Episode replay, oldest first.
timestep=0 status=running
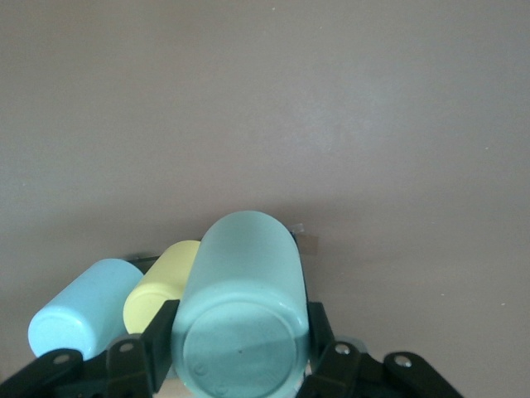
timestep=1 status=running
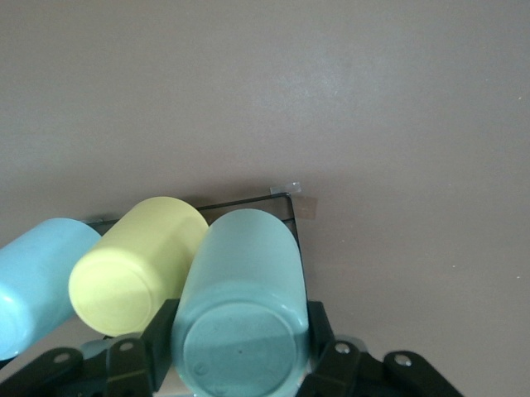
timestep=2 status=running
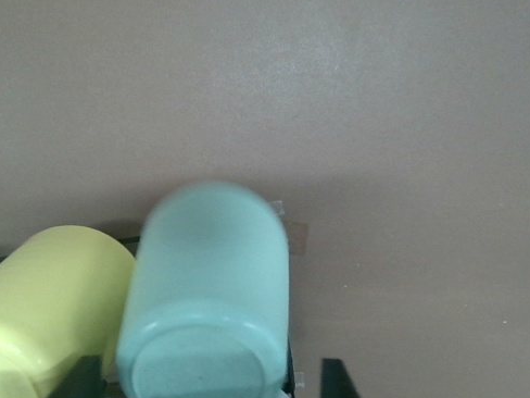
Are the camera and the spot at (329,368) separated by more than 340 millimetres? nope
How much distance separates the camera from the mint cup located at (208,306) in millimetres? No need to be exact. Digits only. 132
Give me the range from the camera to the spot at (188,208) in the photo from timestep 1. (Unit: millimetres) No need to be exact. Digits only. 251
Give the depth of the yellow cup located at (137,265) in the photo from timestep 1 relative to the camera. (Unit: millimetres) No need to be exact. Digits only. 179
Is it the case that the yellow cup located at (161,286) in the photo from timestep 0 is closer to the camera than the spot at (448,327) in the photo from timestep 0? yep
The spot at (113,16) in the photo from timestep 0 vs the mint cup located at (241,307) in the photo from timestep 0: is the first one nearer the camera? nope
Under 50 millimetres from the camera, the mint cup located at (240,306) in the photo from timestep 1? nope
